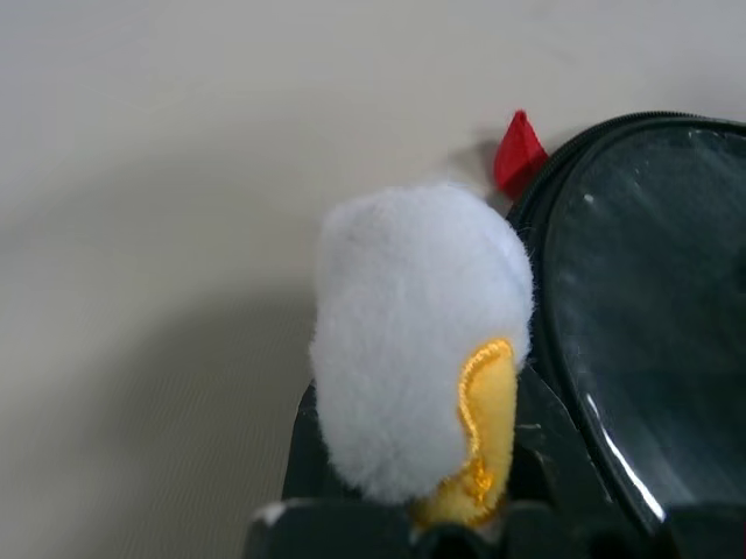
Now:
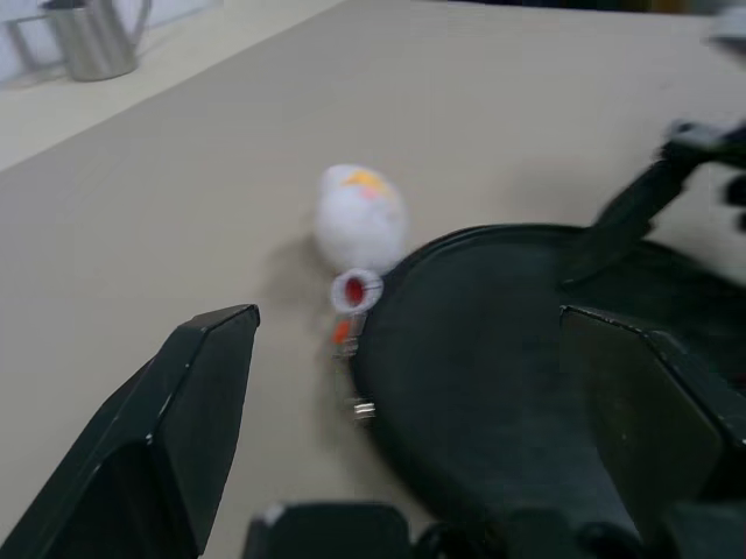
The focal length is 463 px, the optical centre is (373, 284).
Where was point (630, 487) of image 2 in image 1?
on the gripper
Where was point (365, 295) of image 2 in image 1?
moved
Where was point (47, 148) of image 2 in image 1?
out of view
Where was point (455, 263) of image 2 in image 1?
[648, 155]
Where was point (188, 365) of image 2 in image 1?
on the gripper
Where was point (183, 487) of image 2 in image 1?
on the gripper
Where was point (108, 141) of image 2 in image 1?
out of view
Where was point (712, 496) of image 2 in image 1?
on the gripper
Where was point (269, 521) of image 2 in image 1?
on the gripper
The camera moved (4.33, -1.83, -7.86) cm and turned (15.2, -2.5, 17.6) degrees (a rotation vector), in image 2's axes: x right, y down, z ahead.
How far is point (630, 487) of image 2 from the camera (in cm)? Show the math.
Same point in image 1: it moves with the camera, so can't triangulate
Depth ≈ 7.6 cm
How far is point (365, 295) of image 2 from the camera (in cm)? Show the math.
Same point in image 1: it moved, so can't triangulate
Depth ≈ 21.0 cm
